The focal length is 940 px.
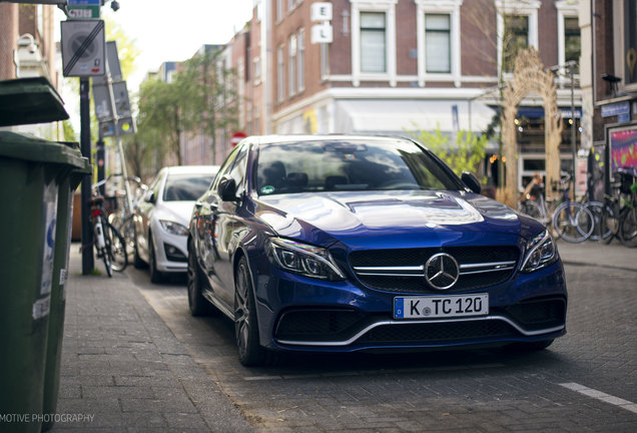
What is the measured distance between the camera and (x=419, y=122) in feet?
119

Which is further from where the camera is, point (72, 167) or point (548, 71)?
point (548, 71)

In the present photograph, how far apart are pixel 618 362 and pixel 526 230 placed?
1069mm

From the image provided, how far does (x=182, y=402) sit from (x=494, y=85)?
114ft

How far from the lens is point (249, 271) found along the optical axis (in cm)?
593

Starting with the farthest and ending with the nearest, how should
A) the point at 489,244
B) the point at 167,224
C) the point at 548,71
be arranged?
the point at 548,71
the point at 167,224
the point at 489,244

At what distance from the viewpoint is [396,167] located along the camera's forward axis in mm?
7250

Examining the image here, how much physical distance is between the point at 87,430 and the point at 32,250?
93 centimetres

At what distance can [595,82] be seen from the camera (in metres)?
21.2

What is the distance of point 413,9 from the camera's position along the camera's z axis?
3728cm

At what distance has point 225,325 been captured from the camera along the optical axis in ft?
27.2

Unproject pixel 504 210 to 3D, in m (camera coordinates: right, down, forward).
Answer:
(1.25, -0.04, 6.30)

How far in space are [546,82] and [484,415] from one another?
19482 mm

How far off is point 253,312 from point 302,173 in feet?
5.15

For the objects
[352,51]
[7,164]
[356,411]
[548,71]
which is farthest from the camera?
[352,51]

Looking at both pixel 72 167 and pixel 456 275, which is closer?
pixel 72 167

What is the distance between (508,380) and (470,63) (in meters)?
33.2

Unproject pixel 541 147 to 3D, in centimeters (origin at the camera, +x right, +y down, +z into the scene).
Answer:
(881, -271, 3712)

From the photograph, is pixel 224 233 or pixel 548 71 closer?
pixel 224 233

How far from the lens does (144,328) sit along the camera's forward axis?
23.8 feet

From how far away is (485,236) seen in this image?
18.7ft

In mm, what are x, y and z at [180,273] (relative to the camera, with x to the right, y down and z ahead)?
(-1859, 764, 12672)

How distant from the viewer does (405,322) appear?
5480mm
